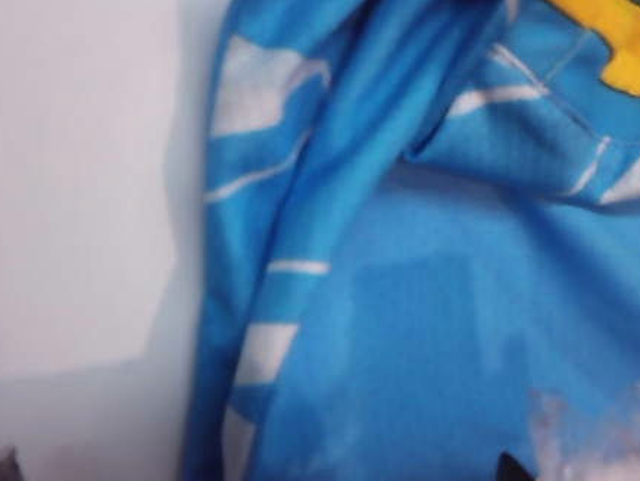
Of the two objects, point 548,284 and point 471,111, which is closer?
point 471,111

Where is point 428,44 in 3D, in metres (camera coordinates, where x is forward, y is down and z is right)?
(0.122, -0.036, 0.020)

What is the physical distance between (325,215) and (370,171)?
0.012m

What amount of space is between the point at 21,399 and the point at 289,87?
7.4cm

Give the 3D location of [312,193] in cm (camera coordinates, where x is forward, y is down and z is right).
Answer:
(12.1, -0.9, -0.1)

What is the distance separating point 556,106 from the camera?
0.129m

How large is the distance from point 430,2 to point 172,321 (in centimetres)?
7.8

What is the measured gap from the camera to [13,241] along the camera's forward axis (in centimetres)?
11.7

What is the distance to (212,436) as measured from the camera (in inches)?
5.11

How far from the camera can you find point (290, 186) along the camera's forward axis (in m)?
0.125

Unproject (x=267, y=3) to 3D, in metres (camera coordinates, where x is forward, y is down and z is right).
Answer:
(0.114, -0.041, -0.009)

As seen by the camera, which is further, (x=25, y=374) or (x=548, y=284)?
(x=548, y=284)

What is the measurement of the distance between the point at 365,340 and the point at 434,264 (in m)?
0.024

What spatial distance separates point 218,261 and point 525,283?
3.33 inches

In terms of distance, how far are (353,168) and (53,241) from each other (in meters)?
0.055

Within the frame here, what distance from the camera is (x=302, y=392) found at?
143mm

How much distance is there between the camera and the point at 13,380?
0.121 meters

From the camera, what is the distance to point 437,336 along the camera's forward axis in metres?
0.159

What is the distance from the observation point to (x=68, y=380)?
12.6cm

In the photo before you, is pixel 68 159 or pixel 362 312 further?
pixel 362 312

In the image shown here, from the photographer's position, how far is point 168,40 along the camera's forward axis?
0.404 ft
